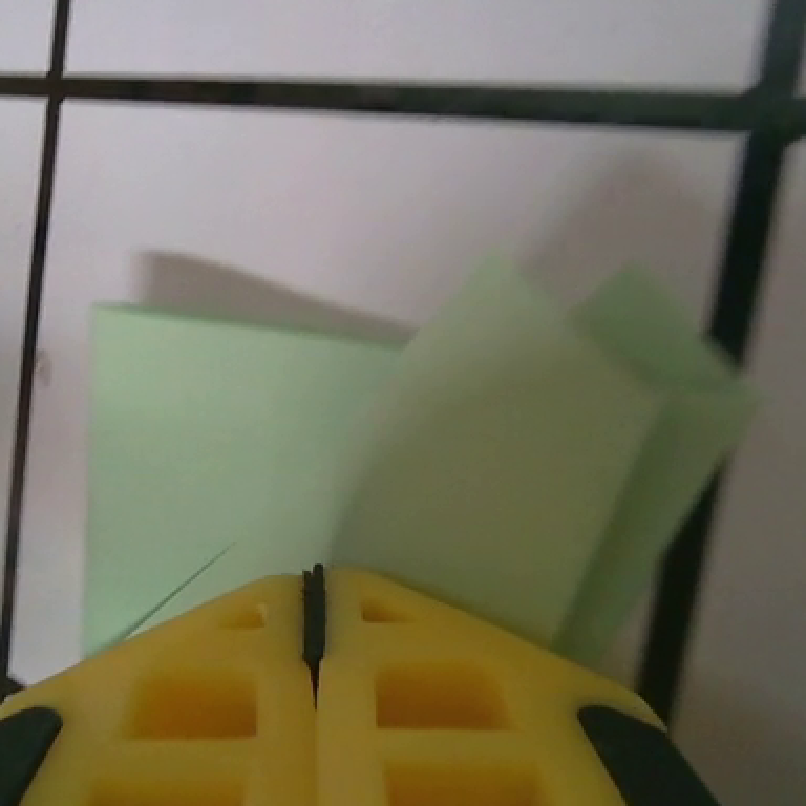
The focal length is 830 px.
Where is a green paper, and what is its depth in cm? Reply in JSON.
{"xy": [496, 464], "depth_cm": 8.1}
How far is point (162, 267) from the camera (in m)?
0.12
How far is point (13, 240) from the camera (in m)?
0.14
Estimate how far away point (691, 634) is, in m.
0.08
